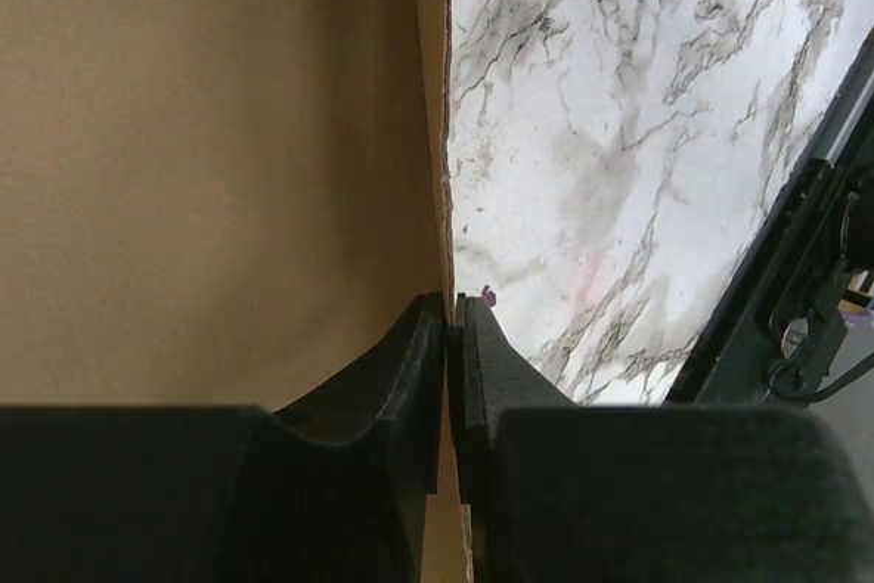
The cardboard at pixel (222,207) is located 2.6 inches from the end effector's fingertips.
